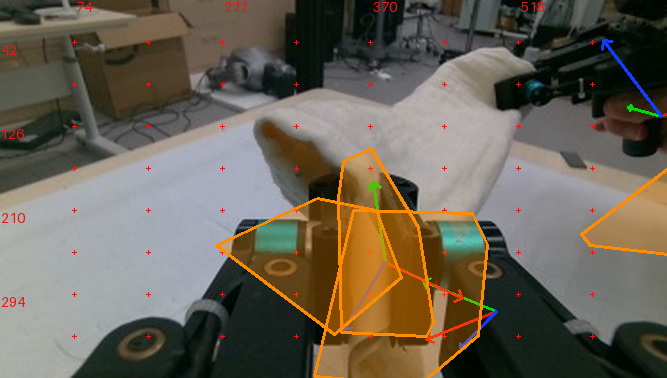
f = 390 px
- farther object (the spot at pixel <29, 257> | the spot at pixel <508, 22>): the spot at pixel <508, 22>
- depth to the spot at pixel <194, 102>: 250.8 cm
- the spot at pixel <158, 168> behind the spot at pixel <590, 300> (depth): 14.1 cm
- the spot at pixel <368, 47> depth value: 357.1 cm
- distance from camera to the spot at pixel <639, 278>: 31.5 cm
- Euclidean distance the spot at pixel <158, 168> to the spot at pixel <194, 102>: 225.8 cm
